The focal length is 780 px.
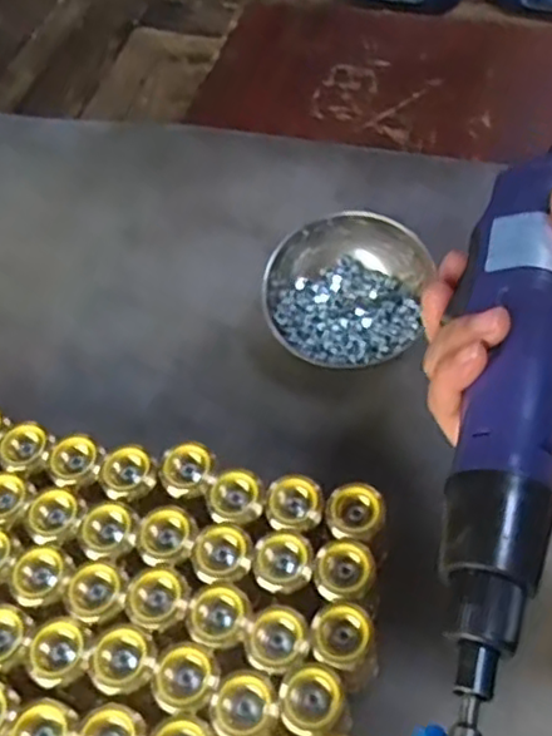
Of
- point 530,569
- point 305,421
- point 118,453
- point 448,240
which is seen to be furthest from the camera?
point 448,240

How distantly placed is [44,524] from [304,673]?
0.161 metres

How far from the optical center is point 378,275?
538 millimetres

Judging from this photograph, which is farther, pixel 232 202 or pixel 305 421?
pixel 232 202

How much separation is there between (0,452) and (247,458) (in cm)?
14.6

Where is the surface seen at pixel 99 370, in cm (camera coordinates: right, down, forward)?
(-12.1, 0.1, 54.6)

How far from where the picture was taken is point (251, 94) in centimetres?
71.4

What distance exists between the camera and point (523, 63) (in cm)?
68.4

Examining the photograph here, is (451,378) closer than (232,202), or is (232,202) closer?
(451,378)

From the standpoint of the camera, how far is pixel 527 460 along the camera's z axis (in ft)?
0.854

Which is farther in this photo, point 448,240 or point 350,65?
point 350,65

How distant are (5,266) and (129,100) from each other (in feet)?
0.739

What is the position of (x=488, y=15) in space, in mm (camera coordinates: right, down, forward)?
(209, -345, 742)

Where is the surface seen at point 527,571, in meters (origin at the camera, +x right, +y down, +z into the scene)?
(0.081, 0.065, 0.244)

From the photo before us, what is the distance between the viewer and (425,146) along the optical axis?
2.113ft

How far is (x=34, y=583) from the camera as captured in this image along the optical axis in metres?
0.409

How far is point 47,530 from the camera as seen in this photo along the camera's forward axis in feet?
1.396

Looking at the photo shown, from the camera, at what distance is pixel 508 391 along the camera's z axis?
0.273 metres

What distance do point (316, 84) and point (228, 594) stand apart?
1.633ft

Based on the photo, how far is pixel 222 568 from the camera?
16.03 inches

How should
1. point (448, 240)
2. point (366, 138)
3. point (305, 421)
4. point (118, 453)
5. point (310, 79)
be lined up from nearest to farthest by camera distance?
point (118, 453) → point (305, 421) → point (448, 240) → point (366, 138) → point (310, 79)

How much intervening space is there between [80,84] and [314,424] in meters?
0.447

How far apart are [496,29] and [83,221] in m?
0.427
